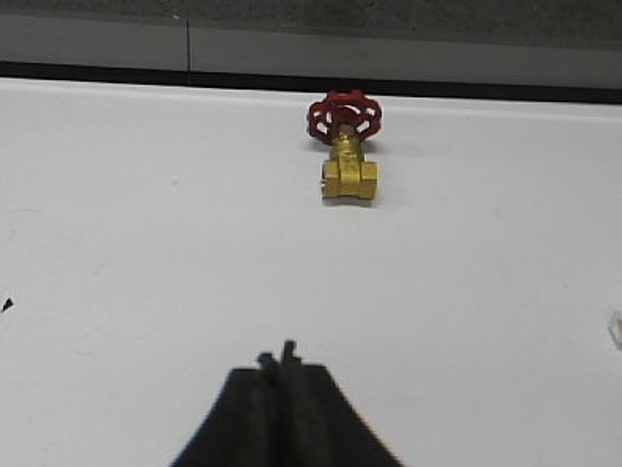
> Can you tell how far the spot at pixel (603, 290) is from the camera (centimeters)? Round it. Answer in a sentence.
From where the picture was taken, the spot at pixel (603, 290) is about 47 cm away.
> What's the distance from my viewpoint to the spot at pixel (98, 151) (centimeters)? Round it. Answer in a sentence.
The range from the camera to the spot at pixel (98, 151) is 53 cm.
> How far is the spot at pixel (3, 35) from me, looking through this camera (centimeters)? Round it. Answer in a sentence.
The camera's distance to the spot at pixel (3, 35) comes out to 57 cm.
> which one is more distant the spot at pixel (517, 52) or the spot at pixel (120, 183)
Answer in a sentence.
For the spot at pixel (517, 52) versus the spot at pixel (120, 183), the deeper object is the spot at pixel (517, 52).
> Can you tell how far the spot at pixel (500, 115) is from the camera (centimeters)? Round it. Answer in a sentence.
The z-distance from the camera to the spot at pixel (500, 115) is 60 cm.
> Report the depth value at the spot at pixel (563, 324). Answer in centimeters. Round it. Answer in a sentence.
In this image, the depth of the spot at pixel (563, 324) is roughly 45 cm.
